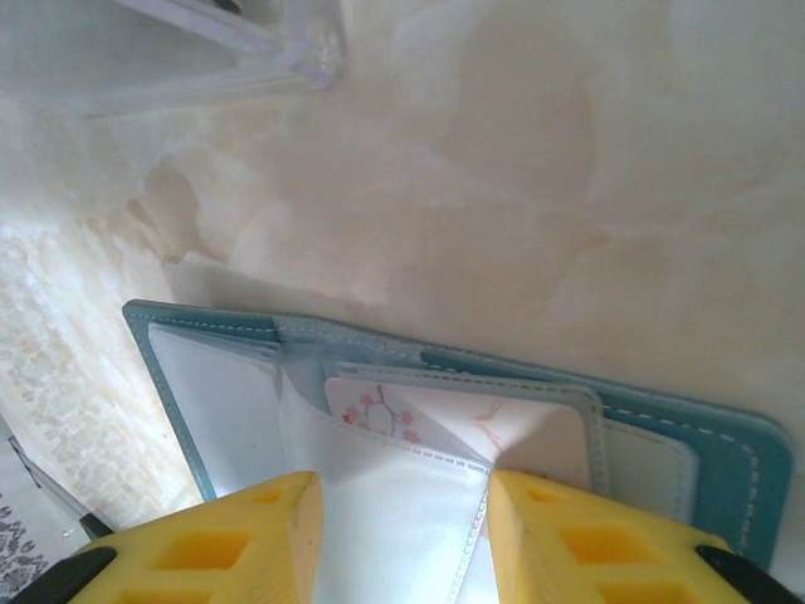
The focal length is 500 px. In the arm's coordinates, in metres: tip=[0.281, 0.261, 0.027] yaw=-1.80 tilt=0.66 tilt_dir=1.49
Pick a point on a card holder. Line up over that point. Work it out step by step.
Card holder: pixel (745, 468)
Going straight down, the gripper lands at: (431, 465)
Offset right in the picture ≈ 0.047 m
Offset up in the picture ≈ 0.023 m
Picture right, in the arm's axes = (cos(yaw), sin(yaw)) = (cos(-1.80), sin(-1.80)) = (-0.227, -0.974)
Picture up, in the arm's axes = (-sin(yaw), cos(yaw)) = (0.974, -0.227)
Move = offset right × picture right + offset up × picture up = 0.047 × (-0.227, -0.974) + 0.023 × (0.974, -0.227) = (0.012, -0.051) m
New position = tip + move = (0.281, 0.261) + (0.012, -0.051) = (0.293, 0.210) m
Distance to move = √(0.012² + (-0.051)²) = 0.052 m
Already lined up (within 0.02 m)? 0.052 ≥ 0.02, so no
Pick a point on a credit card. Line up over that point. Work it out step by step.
Credit card: pixel (503, 425)
Going straight down, the gripper lands at: (431, 465)
Offset right in the picture ≈ 0.013 m
Offset up in the picture ≈ 0.016 m
Picture right, in the arm's axes = (cos(yaw), sin(yaw)) = (cos(-1.80), sin(-1.80)) = (-0.227, -0.974)
Picture up, in the arm's axes = (-sin(yaw), cos(yaw)) = (0.974, -0.227)
Move = offset right × picture right + offset up × picture up = 0.013 × (-0.227, -0.974) + 0.016 × (0.974, -0.227) = (0.013, -0.016) m
New position = tip + move = (0.281, 0.261) + (0.013, -0.016) = (0.294, 0.245) m
Distance to move = √(0.013² + (-0.016)²) = 0.021 m
Already lined up (within 0.02 m)? 0.021 ≥ 0.02, so no
